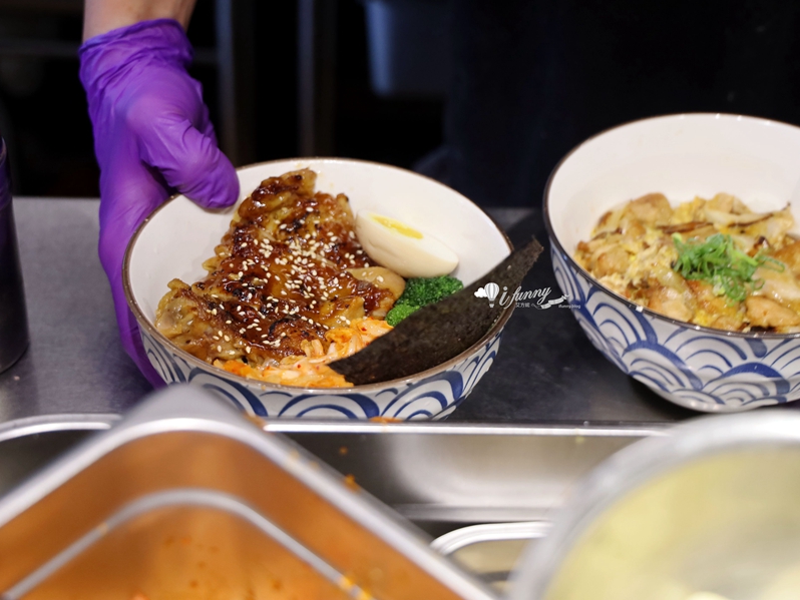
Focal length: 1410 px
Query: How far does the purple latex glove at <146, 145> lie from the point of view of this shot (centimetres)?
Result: 68.3
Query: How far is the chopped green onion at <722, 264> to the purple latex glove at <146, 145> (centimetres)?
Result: 28.2
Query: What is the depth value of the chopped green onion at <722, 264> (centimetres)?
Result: 66.8
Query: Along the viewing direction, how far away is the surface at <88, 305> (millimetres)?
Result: 705
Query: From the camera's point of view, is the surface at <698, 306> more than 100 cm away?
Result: no
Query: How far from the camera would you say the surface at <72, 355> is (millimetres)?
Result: 670
